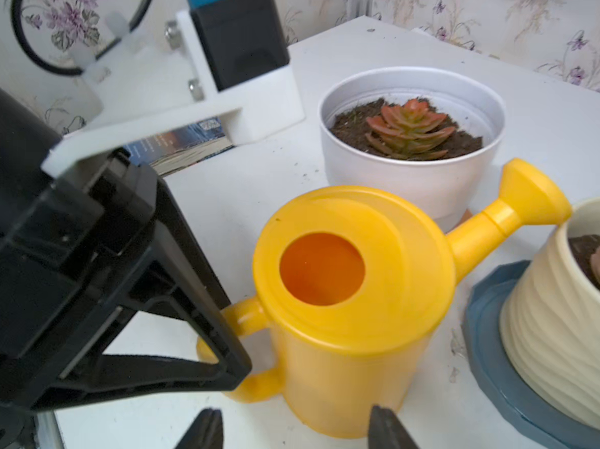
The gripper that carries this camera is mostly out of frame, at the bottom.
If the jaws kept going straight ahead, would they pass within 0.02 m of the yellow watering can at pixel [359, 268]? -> No.
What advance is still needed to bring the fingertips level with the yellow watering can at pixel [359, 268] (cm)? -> 7.7 cm or so.
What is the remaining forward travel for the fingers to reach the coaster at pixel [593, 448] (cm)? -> 6.7 cm in the pointing direction.
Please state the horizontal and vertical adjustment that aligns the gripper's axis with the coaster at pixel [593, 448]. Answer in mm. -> The sideways and vertical offset from the gripper's axis to the coaster at pixel [593, 448] is 180 mm right and 111 mm down.
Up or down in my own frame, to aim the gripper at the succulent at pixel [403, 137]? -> For pointing at the succulent at pixel [403, 137], the required vertical shift in the gripper frame is up.
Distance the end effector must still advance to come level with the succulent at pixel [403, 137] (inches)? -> I'd say 7.5 in.
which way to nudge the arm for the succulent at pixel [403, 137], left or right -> Hmm, right.
